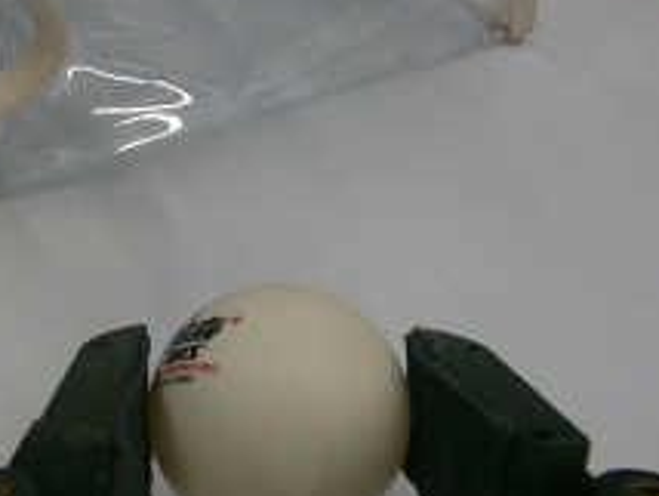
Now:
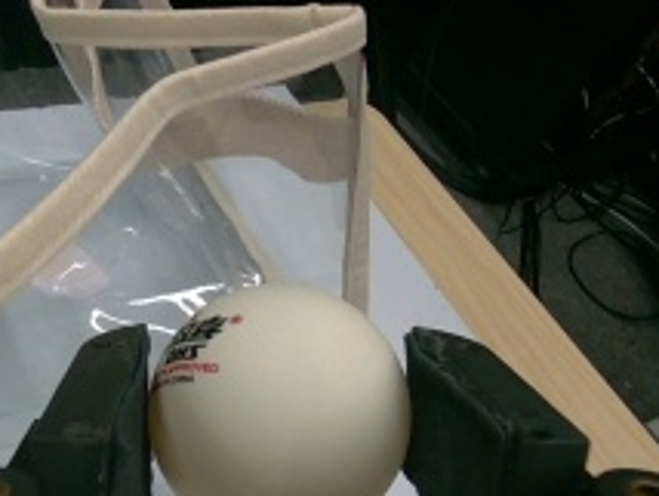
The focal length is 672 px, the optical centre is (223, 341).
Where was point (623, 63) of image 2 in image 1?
out of view
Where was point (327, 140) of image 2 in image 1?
out of view
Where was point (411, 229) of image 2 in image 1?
out of view
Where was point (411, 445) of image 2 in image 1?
on the gripper
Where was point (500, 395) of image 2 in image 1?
on the gripper
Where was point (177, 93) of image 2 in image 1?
out of view
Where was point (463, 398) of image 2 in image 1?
on the gripper
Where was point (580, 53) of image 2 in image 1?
out of view
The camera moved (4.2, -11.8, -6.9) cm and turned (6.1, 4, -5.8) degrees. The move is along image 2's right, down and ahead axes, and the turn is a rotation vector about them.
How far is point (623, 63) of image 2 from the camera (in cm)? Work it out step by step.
In image 1: out of view, so can't triangulate
Estimated depth ≈ 155.1 cm
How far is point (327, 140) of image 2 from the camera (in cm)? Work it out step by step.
In image 1: out of view, so can't triangulate
Estimated depth ≈ 22.6 cm
